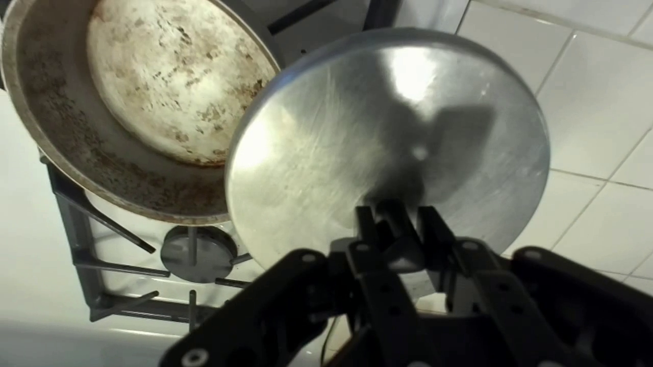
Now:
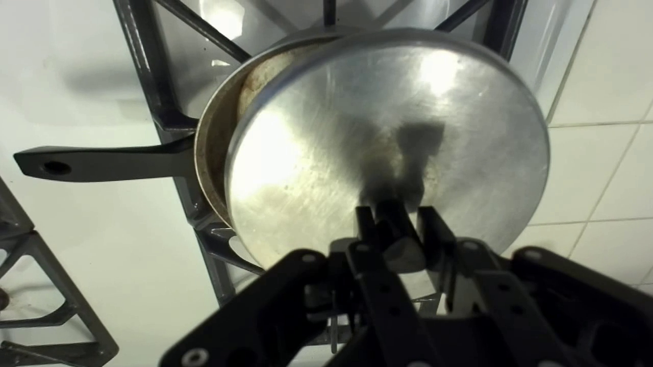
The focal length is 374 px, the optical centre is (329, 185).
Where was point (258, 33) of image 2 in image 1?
out of view
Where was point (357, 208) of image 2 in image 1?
moved
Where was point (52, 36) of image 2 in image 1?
out of view
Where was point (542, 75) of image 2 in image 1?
hidden
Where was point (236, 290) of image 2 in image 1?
[97, 245]
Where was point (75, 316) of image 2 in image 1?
out of view
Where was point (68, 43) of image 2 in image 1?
out of view
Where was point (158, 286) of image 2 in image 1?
[8, 223]
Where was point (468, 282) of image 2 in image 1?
on the gripper
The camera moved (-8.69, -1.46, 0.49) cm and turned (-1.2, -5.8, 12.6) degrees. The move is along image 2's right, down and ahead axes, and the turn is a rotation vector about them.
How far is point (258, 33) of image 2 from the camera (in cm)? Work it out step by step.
Same point in image 1: out of view, so can't triangulate
Depth by eye ≈ 27.2 cm
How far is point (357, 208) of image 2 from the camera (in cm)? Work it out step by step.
Same point in image 1: it moved, so can't triangulate
Depth by eye ≈ 16.4 cm
